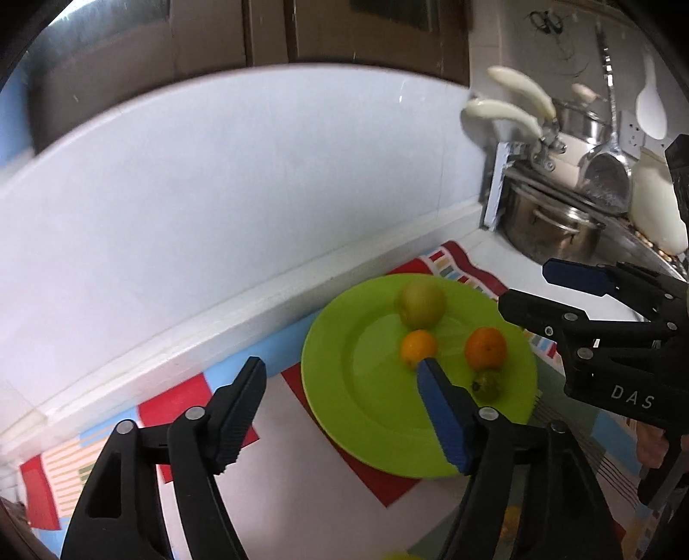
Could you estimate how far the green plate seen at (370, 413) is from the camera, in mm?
Depth: 195 mm.
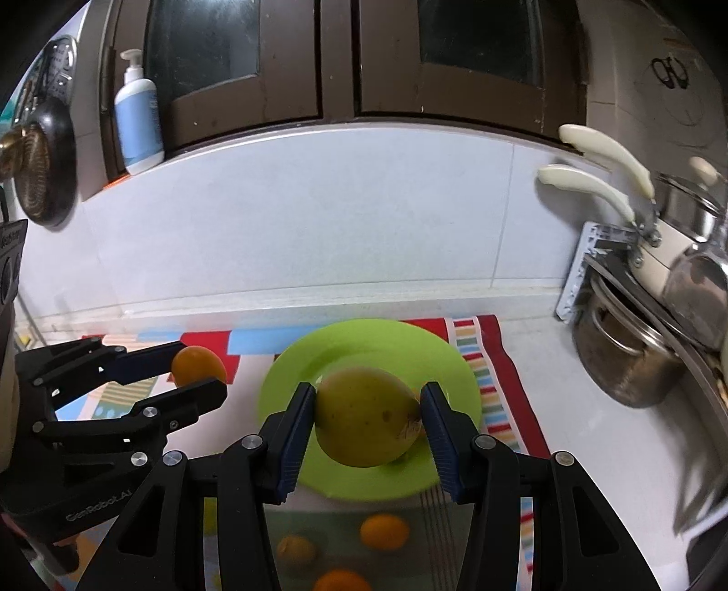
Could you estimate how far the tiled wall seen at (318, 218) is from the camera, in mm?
Depth: 294 mm.
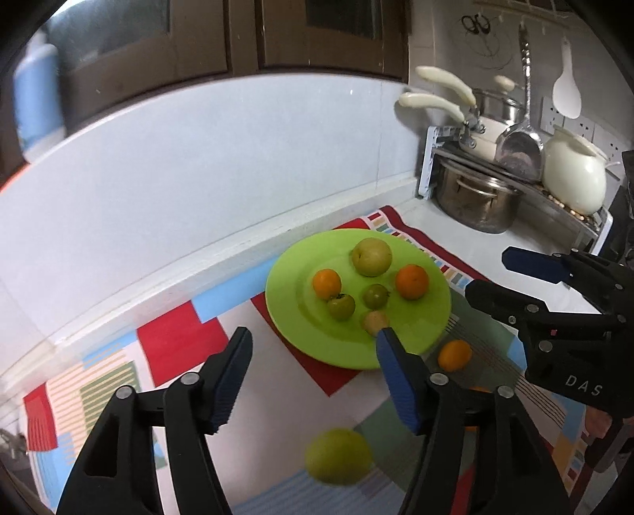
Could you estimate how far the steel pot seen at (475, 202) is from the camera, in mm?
Depth: 366 mm.
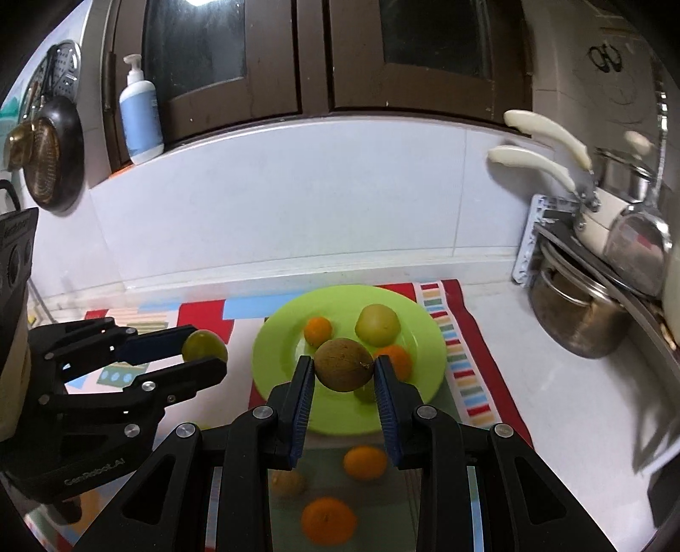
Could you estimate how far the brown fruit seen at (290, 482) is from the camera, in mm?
Depth: 164 mm.
